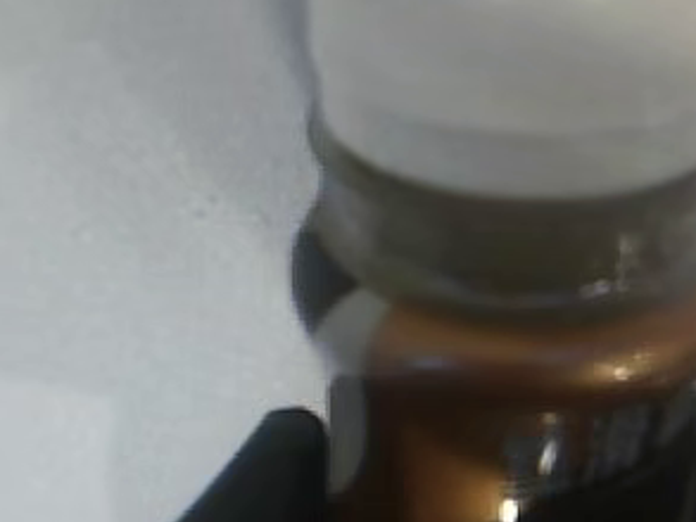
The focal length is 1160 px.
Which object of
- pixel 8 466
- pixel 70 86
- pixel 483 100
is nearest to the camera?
pixel 483 100

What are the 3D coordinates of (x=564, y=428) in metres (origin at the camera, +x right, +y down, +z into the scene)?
(0.015, 0.012, 0.083)

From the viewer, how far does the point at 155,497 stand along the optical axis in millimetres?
154

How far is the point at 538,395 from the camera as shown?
0.081 meters

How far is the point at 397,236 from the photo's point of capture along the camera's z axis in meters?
0.082

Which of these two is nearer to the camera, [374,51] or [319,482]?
[374,51]

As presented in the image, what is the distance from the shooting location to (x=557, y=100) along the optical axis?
7.3 cm

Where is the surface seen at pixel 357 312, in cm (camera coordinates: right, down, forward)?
(0.1, 0.4, 8.6)

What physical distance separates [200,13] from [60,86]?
0.017m

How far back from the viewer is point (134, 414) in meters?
0.146

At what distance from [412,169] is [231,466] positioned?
4.1 cm

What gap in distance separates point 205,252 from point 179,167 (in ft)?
0.036

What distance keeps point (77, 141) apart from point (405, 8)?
0.195 feet

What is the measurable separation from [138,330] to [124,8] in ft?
0.132

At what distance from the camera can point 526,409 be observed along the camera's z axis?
82 mm

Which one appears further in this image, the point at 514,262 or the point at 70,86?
the point at 70,86

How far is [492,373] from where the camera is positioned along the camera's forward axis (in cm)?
8.1

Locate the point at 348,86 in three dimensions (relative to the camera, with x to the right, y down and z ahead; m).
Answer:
(0.000, -0.012, 0.080)

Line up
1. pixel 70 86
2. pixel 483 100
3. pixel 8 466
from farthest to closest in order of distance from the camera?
pixel 8 466, pixel 70 86, pixel 483 100

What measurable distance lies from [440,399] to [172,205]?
0.053 m

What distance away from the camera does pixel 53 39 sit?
11.8 centimetres

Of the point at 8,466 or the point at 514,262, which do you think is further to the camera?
the point at 8,466

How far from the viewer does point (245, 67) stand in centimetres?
11.6
